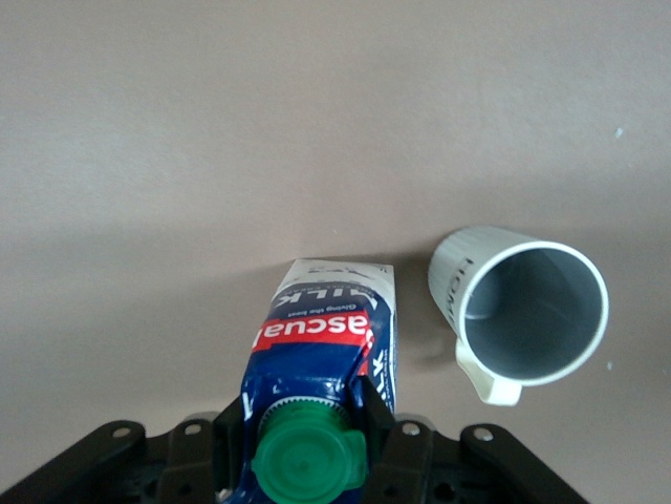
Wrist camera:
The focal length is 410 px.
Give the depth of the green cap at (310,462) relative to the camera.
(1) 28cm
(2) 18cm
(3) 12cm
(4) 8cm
3

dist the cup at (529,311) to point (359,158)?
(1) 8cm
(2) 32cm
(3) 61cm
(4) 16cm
4

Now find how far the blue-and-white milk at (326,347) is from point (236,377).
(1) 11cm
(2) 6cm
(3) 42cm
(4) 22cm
4

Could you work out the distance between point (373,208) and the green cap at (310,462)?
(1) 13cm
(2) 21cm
2

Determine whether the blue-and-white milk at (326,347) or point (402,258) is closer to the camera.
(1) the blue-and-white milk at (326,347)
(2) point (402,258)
1

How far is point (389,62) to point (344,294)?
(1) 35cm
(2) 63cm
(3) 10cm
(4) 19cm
4

